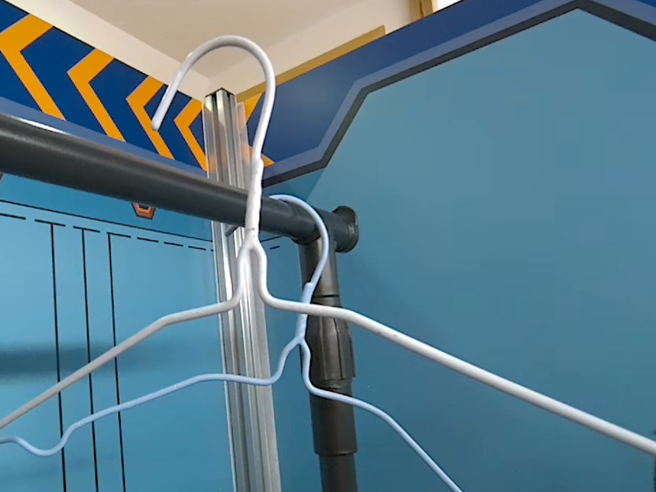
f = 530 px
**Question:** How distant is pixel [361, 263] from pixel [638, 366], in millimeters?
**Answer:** Close to 257 mm.

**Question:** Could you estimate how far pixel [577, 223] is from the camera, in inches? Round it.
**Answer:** Its depth is about 22 in.

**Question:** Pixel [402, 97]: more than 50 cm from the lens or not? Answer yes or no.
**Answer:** Yes

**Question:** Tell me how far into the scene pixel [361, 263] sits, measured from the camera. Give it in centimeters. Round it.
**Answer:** Around 64 cm.

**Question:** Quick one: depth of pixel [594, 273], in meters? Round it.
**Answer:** The depth is 0.55 m.

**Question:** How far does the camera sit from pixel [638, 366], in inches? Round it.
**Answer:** 21 in or so.

